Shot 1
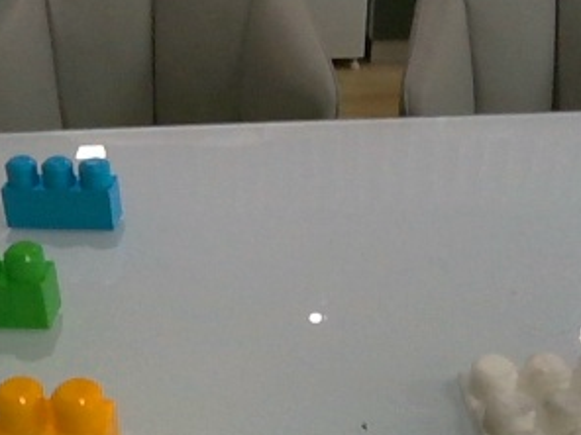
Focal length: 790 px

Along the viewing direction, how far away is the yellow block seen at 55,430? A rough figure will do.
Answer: 396 millimeters, roughly.
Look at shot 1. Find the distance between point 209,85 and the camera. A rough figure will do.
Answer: I'd estimate 1026 millimeters.
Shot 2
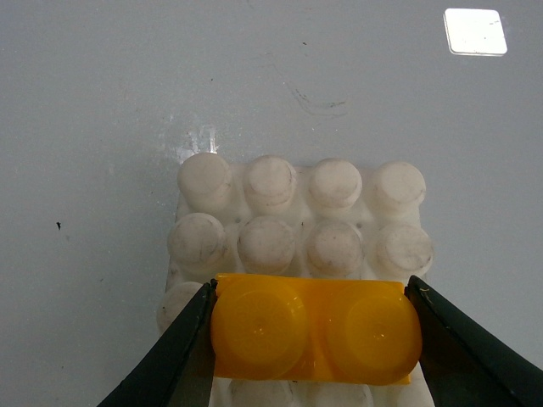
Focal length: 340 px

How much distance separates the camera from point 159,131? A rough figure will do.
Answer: Estimated at 202 millimeters.
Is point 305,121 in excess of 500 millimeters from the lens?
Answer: no
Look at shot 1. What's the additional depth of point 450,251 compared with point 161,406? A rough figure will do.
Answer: My estimate is 178 millimeters.
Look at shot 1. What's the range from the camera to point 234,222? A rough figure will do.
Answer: Maybe 687 millimeters.
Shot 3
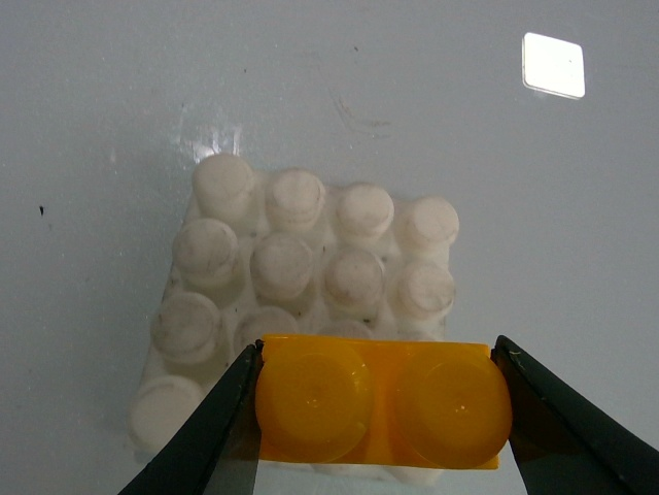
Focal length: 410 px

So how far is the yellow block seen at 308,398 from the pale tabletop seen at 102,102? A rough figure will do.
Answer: I get 200 millimeters.
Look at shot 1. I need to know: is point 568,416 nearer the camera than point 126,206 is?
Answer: yes
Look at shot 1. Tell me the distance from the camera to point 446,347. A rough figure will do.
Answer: Around 534 millimeters.
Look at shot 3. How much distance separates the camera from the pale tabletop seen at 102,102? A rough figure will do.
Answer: 210 millimeters.
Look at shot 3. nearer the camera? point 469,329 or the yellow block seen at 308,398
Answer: That would be the yellow block seen at 308,398.
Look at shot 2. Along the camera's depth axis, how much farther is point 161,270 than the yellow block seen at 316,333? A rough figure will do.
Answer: Looks like 79 millimeters.
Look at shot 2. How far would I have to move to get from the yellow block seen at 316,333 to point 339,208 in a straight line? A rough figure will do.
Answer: Around 71 millimeters, point to point.
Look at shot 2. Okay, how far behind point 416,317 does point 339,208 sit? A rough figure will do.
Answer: Estimated 68 millimeters.
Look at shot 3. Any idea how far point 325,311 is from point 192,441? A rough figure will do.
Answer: I get 100 millimeters.
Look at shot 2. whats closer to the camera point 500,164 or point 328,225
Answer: Point 328,225 is nearer the lens.
